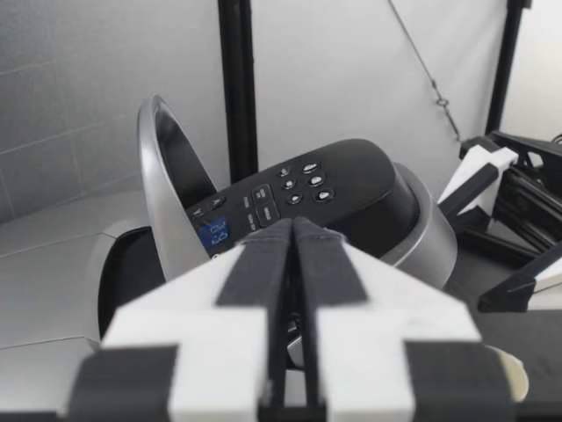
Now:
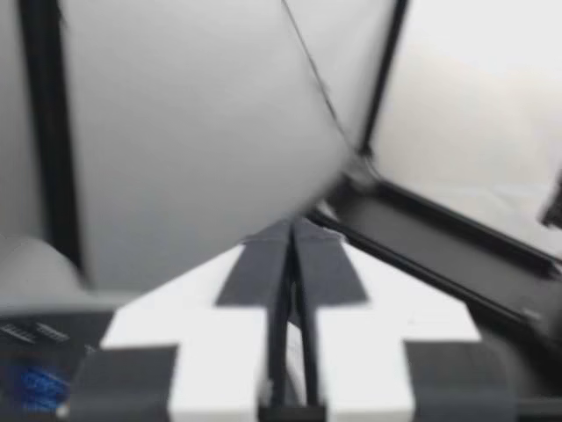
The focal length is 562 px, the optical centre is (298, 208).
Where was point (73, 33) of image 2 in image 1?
[255, 61]
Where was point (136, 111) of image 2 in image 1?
[296, 121]
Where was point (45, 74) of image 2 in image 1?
[237, 91]
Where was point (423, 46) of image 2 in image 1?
[534, 58]
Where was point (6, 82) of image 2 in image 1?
[211, 100]
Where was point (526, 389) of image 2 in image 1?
out of view
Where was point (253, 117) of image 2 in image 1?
[384, 128]
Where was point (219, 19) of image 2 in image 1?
[355, 45]
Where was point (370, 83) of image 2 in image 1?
[485, 98]
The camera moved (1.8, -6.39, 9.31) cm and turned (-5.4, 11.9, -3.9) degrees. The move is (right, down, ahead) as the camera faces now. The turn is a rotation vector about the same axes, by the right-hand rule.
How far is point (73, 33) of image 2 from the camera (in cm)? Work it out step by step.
Same point in image 1: (255, 61)
Lens distortion: small
Without the rotation = (255, 61) rotated by (5.4, -11.9, 3.9) degrees = (144, -11)
Disparity in x = 144 − 73 = 71 px
Pixels from centre = 144 − 298 = -154 px
Depth = (focal length × move right − pixels from centre × move ahead) ÷ disparity = (562 × 1.8 − (-154) × 9.31) ÷ 71 = (1011.6 − (-1433.74)) ÷ 71 = 2445.34 ÷ 71 = 34.4 cm
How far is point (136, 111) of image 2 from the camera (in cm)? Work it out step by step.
Same point in image 1: (296, 121)
Lens distortion: small
Without the rotation = (296, 121) rotated by (5.4, -11.9, 3.9) degrees = (184, 59)
Disparity in y = 59 − 111 = -52 px
Pixels from centre = 59 − 208 = -149 px
Depth = (focal length × move down − pixels from centre × move ahead) ÷ disparity = (562 × (-6.39) − (-149) × 9.31) ÷ (-52) = (-3591.18 − (-1387.19)) ÷ (-52) = -2203.99 ÷ (-52) = 42.4 cm
